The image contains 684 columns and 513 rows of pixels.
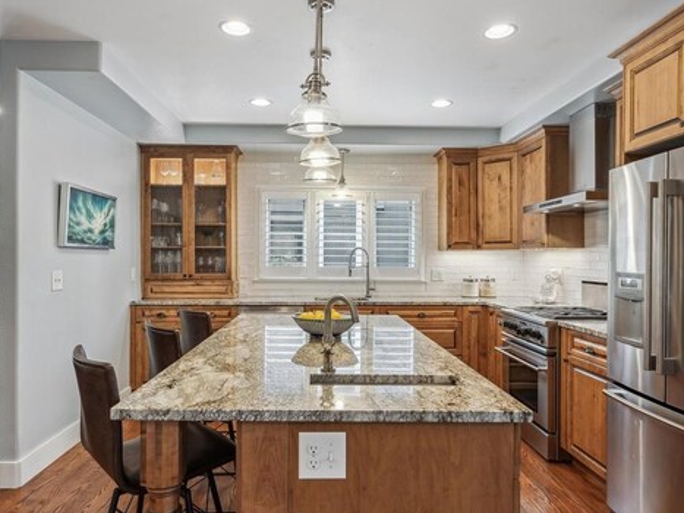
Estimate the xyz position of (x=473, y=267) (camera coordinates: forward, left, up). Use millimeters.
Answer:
(5475, -1406, -117)

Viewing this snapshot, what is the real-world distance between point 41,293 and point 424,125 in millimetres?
3487

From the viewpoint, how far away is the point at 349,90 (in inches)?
149

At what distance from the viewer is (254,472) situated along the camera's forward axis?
1410mm

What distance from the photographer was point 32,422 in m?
3.01

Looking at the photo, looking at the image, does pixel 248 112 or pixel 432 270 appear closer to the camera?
pixel 248 112

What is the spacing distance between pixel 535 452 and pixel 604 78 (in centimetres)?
251

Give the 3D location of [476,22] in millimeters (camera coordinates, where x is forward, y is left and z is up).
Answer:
(2712, -711, 1238)

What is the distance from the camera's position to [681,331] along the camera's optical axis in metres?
2.10

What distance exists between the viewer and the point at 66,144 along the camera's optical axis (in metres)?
3.40

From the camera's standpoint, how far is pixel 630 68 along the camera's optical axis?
2.65 meters

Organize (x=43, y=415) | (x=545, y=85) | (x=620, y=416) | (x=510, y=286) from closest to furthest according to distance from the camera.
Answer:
1. (x=620, y=416)
2. (x=43, y=415)
3. (x=545, y=85)
4. (x=510, y=286)

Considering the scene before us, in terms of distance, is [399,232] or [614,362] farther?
[399,232]

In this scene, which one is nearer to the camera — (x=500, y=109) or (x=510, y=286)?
(x=500, y=109)

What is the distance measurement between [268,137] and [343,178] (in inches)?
33.6

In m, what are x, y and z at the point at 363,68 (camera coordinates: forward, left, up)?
(3.33, -0.14, 1.24)

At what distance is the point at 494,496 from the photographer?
4.71ft

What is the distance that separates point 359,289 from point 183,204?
2014 millimetres

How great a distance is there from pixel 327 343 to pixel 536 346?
204cm

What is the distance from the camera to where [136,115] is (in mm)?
3681

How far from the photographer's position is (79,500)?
2.69 metres

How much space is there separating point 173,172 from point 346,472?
417 cm

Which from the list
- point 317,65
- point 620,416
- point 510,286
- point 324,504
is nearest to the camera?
point 324,504
